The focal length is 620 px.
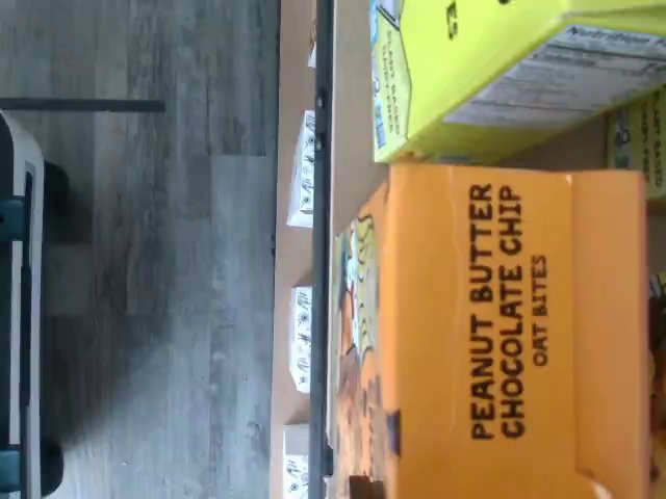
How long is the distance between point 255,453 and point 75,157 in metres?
0.527

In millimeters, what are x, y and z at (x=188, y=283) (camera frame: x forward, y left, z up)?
(967, 236, -34)

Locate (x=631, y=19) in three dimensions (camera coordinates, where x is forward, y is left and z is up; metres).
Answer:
(0.127, -0.058, 0.049)

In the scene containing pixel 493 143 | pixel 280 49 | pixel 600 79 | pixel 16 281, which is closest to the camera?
pixel 600 79

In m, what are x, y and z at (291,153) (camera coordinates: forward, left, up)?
(0.925, 0.074, 0.159)

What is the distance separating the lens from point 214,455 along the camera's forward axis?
0.957 m

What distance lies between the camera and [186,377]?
0.957 meters

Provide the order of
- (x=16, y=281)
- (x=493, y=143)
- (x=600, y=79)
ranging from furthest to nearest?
(x=16, y=281) → (x=493, y=143) → (x=600, y=79)

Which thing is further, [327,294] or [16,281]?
[16,281]

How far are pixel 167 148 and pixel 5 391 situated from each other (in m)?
0.472

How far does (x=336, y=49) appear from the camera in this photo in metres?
0.272

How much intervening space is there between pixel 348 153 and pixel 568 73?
0.409ft

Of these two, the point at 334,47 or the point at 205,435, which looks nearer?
the point at 334,47

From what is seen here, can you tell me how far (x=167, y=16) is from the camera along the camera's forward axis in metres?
0.986

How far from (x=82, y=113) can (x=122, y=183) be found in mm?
121

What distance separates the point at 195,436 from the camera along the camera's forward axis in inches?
37.54

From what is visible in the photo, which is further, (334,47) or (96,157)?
(96,157)

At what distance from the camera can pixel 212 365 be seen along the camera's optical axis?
0.965m

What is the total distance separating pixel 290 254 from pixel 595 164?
66.4 centimetres

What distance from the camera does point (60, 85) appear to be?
95.8 cm

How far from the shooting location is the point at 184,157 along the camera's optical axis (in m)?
0.977

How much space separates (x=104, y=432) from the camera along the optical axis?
0.935m

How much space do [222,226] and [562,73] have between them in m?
0.860
